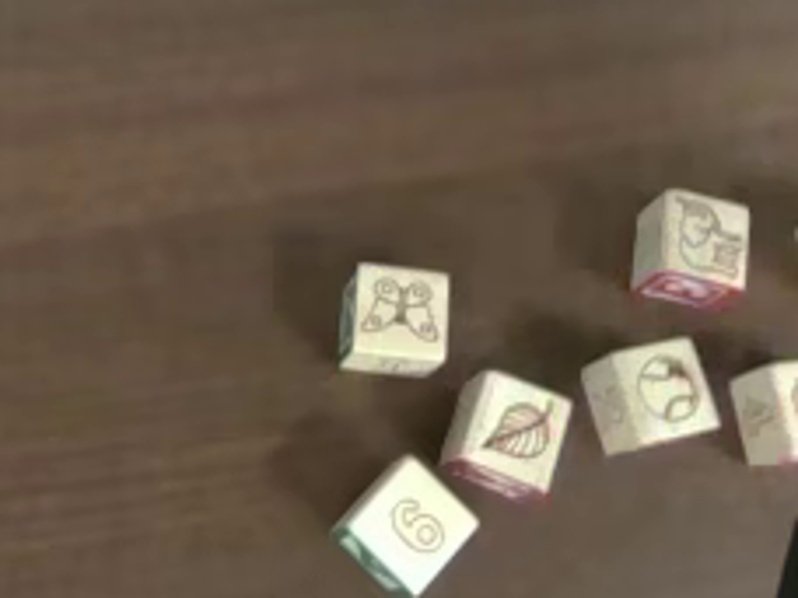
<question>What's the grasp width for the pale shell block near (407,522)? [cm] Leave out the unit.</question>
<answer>3.4</answer>
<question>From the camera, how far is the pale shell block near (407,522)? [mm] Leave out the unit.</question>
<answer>345</answer>
